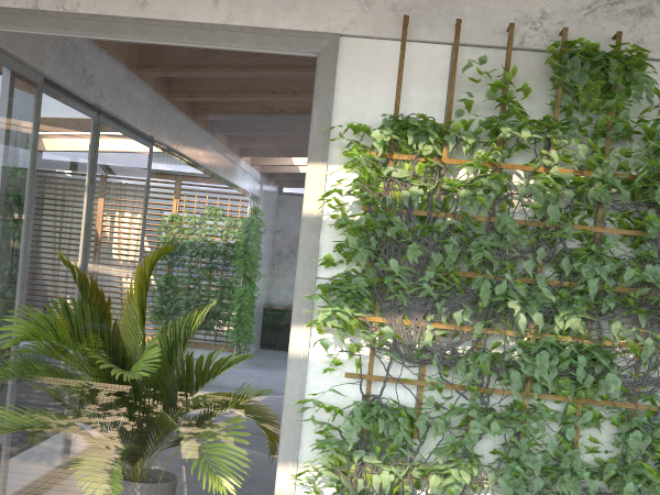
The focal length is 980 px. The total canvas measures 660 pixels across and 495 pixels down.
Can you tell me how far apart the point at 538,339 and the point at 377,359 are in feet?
2.06

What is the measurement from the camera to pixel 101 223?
3972 mm

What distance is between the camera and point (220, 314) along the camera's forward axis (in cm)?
394

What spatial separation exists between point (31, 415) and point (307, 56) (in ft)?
6.09

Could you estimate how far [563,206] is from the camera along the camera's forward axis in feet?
12.7

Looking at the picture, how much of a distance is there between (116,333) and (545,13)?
212 centimetres

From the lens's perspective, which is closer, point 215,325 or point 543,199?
point 543,199

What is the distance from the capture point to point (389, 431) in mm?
3712

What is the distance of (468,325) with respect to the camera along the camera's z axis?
12.7 ft

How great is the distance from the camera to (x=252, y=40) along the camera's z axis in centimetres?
392

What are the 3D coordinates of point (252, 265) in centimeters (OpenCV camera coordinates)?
(-31, 7, 394)

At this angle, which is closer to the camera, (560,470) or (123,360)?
(560,470)

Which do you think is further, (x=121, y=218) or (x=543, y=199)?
(x=121, y=218)

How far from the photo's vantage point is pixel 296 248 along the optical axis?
12.9ft

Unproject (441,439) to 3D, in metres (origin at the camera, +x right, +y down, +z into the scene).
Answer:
(0.44, 0.76, 3.87)

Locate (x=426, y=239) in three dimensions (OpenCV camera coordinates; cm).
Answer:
(38, -3, 389)

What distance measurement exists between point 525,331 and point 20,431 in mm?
2082

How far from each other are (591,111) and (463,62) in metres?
0.53

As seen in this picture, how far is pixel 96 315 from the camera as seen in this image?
13.0 ft

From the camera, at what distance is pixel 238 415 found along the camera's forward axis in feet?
12.9

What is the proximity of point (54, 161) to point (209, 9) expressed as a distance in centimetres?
88
